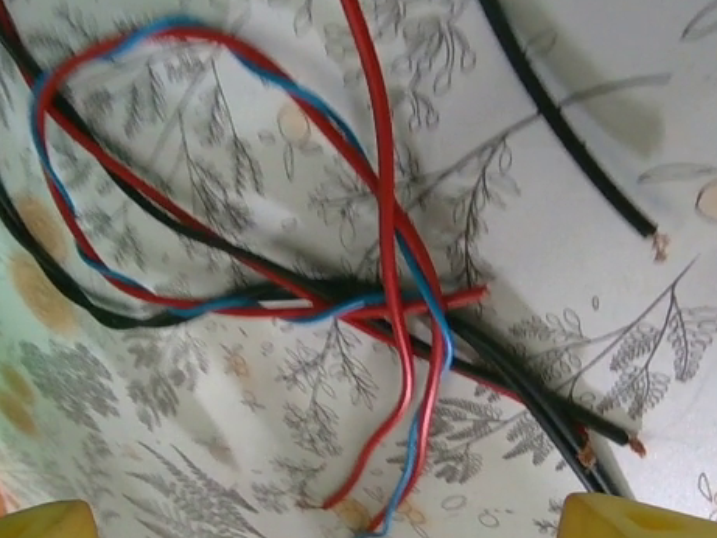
What distance is the surface at (601, 249) from the camera at?
(A) 0.088 m
(B) 0.124 m
B
What distance is the knot at (388, 294) from the camera at?
(A) 0.074 m
(B) 0.140 m
(C) 0.039 m
(D) 0.021 m
B
What distance is the surface at (627, 190) from the camera at?
(A) 0.068 m
(B) 0.116 m
(C) 0.198 m
(D) 0.337 m
B
What distance is the surface at (563, 251) from the camera at?
(A) 0.020 m
(B) 0.069 m
(C) 0.128 m
(D) 0.037 m
C
